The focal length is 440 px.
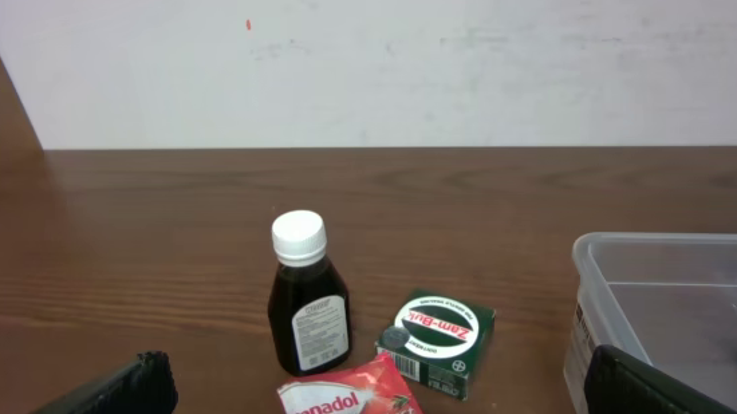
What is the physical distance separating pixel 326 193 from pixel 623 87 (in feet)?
1.308

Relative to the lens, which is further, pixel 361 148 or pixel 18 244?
pixel 361 148

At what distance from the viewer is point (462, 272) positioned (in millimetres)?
378

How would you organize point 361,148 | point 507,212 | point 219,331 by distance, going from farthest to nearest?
point 361,148, point 507,212, point 219,331

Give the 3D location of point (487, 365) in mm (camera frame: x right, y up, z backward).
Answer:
(80, -108, -292)

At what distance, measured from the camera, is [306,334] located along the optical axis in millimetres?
265

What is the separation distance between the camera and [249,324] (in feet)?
1.093

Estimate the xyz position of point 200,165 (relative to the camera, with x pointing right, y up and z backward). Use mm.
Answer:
(-229, 56, -592)

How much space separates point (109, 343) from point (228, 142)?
0.369m

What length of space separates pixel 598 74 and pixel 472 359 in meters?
0.441

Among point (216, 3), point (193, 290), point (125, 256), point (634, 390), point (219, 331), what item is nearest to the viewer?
point (634, 390)

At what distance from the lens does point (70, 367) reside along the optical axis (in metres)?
0.302

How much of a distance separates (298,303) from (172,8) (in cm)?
46.8

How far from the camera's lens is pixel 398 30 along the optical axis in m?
0.537

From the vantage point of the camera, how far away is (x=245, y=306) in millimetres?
351

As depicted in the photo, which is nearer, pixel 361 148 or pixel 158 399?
pixel 158 399

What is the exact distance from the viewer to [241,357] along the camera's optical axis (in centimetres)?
30.6

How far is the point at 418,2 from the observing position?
0.519 meters

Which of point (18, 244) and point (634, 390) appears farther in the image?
point (18, 244)

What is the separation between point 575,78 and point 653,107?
11.2 cm

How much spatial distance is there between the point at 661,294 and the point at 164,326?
34.6cm

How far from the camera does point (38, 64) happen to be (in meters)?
0.597

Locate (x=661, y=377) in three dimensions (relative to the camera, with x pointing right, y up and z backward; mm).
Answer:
(52, -30, -75)
